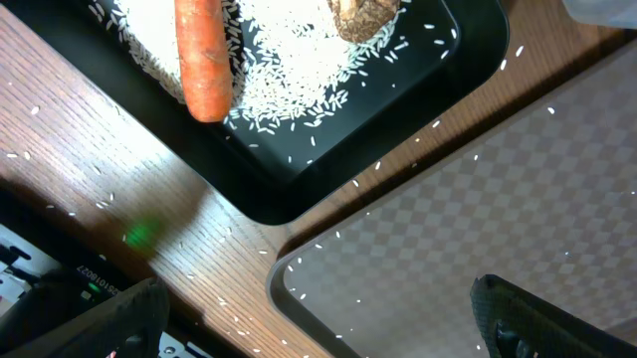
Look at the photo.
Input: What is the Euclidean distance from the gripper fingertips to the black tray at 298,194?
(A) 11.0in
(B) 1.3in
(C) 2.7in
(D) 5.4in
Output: D
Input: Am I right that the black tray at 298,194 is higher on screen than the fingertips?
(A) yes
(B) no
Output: A
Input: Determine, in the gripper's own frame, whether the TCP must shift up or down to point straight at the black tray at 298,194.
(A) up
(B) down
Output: B
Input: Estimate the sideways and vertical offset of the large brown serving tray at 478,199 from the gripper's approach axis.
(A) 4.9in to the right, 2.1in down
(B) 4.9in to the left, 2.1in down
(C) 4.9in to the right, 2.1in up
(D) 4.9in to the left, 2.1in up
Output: A
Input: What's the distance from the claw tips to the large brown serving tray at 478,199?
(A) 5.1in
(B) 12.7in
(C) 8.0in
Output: C
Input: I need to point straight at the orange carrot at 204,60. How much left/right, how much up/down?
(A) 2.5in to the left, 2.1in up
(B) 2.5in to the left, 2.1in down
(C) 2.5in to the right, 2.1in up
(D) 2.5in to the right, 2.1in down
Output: A
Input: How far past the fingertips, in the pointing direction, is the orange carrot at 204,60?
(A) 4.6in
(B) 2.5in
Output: A
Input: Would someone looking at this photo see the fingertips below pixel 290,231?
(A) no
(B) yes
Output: B
